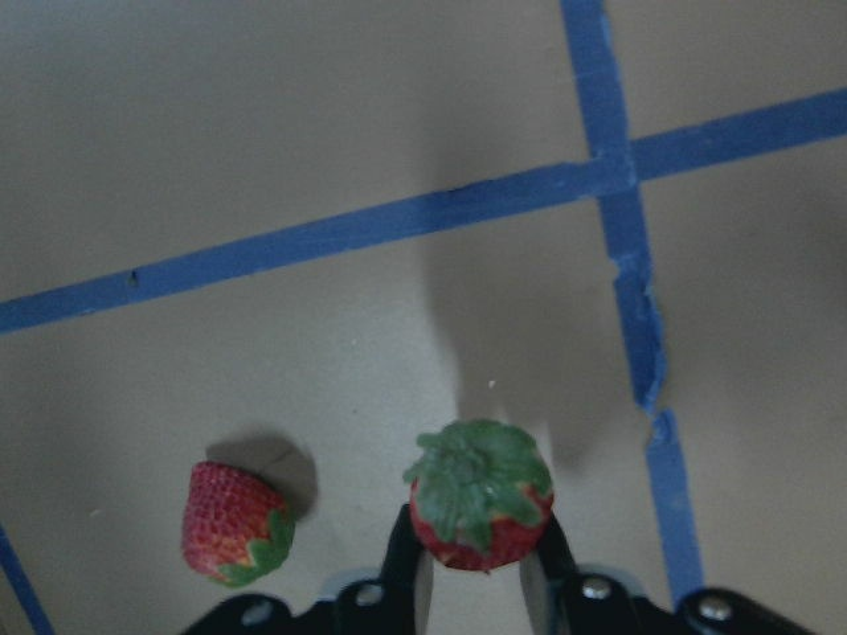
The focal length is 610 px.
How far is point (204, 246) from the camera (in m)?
0.173
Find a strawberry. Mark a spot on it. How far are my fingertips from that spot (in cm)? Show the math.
Where the fingertips would meet: pixel (472, 540), depth ≈ 16.0 cm
Strawberry: pixel (479, 498), depth ≈ 13.3 cm
Ahead = object depth − fingertip depth = 13.3 − 16.0 = -2.7 cm
Right of the fingertips ≈ 0.0 cm
Down from the fingertips ≈ -1.9 cm
Distance = √(ahead² + right² + down²) = √((-2.7)² + 0.0² + (-1.9)²) = 3.3 cm
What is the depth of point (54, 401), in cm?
20.2
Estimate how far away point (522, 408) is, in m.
0.167
